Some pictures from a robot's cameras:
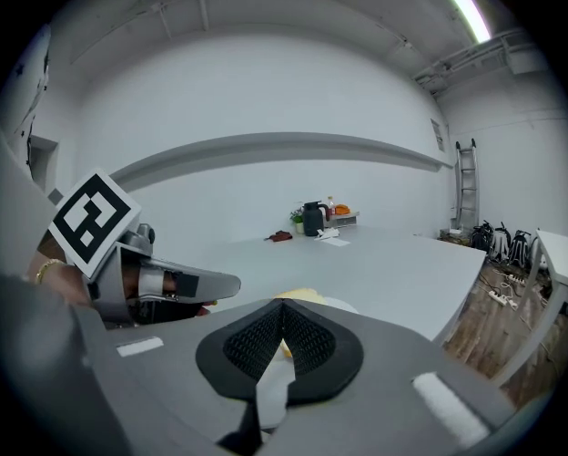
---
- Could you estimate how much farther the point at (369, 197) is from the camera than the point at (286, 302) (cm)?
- 109.5 cm.
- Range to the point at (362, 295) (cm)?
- 27.2 cm.
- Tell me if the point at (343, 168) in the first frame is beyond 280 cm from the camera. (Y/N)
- N.
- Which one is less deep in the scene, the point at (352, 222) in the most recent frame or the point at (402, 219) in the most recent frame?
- The point at (352, 222) in the most recent frame.
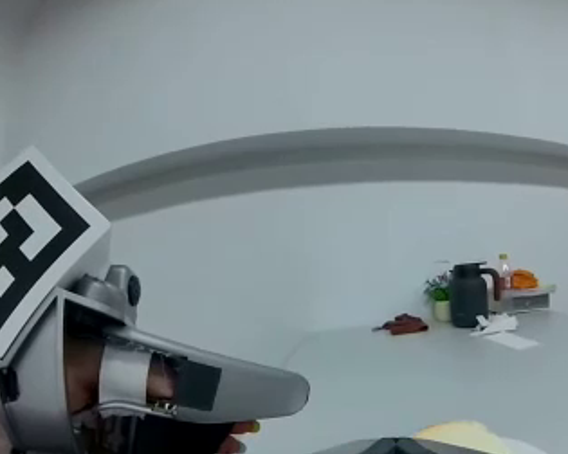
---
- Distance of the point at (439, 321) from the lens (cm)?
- 84.2 cm.
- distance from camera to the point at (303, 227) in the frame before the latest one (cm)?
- 92.7 cm.
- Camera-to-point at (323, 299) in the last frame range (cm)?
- 102.4 cm.
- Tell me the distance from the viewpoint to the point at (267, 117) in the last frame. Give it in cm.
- 104.3 cm.
